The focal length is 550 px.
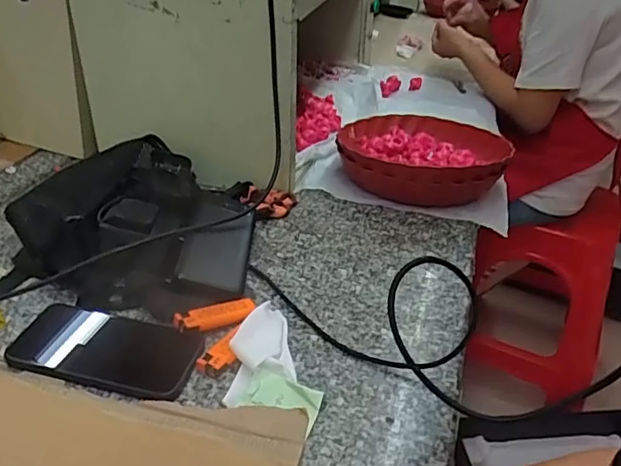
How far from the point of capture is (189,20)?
2.243 ft

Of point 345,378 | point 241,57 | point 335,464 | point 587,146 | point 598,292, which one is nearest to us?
point 335,464

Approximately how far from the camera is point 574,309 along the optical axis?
1315 mm

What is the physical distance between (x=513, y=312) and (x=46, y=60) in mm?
1446

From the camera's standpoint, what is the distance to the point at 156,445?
0.43 m

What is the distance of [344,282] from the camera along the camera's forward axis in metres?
0.62

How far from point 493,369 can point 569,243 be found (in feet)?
1.19

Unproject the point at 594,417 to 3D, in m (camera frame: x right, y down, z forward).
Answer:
(0.682, 0.443, 1.329)

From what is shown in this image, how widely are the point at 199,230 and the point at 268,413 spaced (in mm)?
231

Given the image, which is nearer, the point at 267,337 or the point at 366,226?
the point at 267,337

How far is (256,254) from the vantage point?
653 millimetres

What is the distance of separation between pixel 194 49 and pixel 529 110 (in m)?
0.70

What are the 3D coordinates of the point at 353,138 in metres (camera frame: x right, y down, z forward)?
(0.067, -0.149, 0.873)

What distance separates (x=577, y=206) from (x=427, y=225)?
65.3 centimetres

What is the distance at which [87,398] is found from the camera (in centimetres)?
46.1

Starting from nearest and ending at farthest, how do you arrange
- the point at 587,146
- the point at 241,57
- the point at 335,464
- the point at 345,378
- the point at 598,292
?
the point at 335,464 → the point at 345,378 → the point at 241,57 → the point at 587,146 → the point at 598,292

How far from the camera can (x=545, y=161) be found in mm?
1134

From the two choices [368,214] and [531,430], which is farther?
[531,430]

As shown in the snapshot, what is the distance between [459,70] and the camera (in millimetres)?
1314

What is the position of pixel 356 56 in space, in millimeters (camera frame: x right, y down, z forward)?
(104, -400, 1251)

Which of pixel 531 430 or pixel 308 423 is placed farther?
pixel 531 430

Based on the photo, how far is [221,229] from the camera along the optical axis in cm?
62.7

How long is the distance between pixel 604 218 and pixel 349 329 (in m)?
0.95
